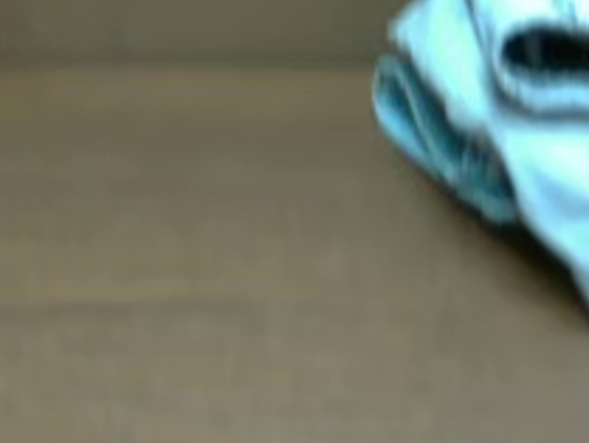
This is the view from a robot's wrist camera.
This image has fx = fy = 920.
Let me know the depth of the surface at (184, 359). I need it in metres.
It's 0.370m away.
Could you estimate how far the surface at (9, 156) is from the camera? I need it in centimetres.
I'd say 50.6cm.
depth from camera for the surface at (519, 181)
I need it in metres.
Close to 0.392m.
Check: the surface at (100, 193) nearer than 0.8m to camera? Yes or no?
yes
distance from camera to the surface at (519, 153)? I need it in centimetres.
Roughly 39.1cm from the viewpoint.
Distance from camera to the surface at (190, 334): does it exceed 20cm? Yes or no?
yes
